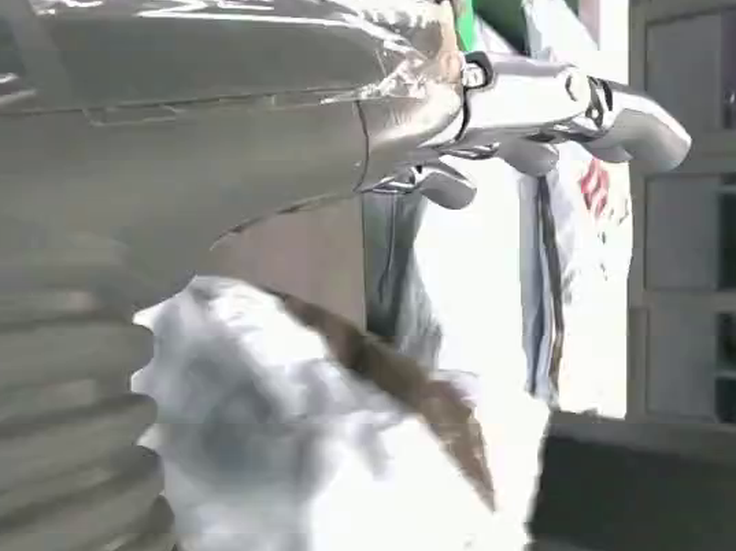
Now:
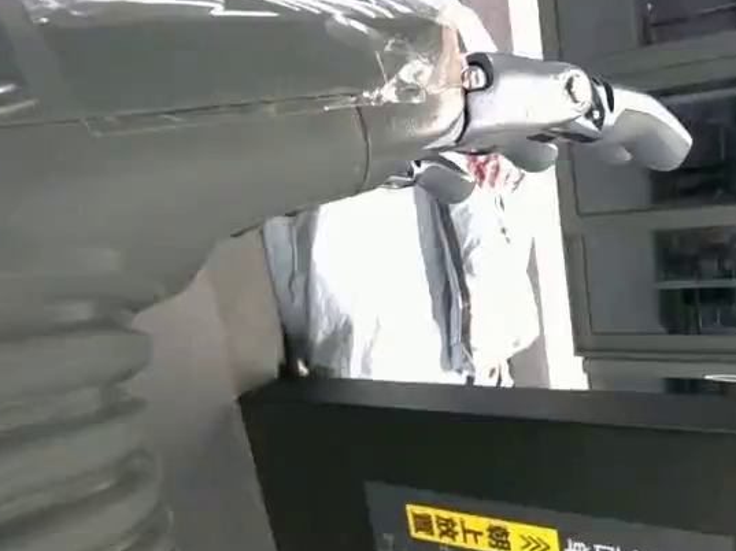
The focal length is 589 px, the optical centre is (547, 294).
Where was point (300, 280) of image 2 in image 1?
[394, 283]
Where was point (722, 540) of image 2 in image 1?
out of view
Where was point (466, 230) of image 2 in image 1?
[569, 258]
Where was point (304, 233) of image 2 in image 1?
[408, 231]
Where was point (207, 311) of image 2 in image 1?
[298, 293]
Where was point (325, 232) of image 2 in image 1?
[429, 232]
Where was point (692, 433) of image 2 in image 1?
out of view
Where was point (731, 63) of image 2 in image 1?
out of view
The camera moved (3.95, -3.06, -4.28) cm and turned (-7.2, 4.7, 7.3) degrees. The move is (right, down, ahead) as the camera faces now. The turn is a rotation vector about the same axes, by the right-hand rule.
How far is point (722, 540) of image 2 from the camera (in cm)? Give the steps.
Match in image 1: out of view, so can't triangulate
Estimated depth ≈ 24.8 cm
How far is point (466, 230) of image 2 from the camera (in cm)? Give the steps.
Match in image 1: (569, 258)
Lens distortion: small
With the camera's turn undone = (569, 258) rotated by (7.2, -4.7, -7.3) degrees = (511, 183)
Disparity in y = 183 - 230 = -47 px
Pixels from centre = 183 - 294 = -111 px
Depth = (focal length × move down - pixels from centre × move ahead) / disparity = (589 × (-3.06) - (-111) × (-4.28)) / (-47) = (-1802.34 - 475.08) / (-47) = -2277.42 / (-47) = 48.5 cm
